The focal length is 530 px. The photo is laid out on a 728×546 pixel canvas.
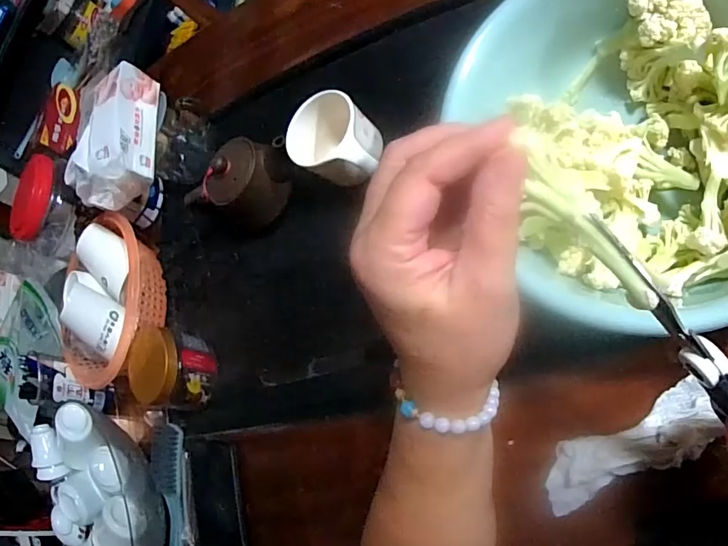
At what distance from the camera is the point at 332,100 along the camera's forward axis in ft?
1.69

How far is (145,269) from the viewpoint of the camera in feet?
2.00

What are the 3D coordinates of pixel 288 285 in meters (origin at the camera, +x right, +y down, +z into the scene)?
(-0.081, 0.014, 0.559)

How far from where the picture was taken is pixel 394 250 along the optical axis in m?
0.21

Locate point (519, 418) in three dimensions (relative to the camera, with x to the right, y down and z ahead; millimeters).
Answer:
(112, 112, 375)

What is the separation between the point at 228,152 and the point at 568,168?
1.144 ft

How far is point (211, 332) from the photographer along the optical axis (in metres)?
0.61

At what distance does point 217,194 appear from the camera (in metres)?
0.54

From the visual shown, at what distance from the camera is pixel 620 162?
0.33m

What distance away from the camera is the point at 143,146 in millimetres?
562

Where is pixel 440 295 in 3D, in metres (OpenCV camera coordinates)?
(0.032, 0.009, 0.215)

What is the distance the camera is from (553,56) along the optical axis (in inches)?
15.91

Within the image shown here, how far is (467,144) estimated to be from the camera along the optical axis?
0.21 metres
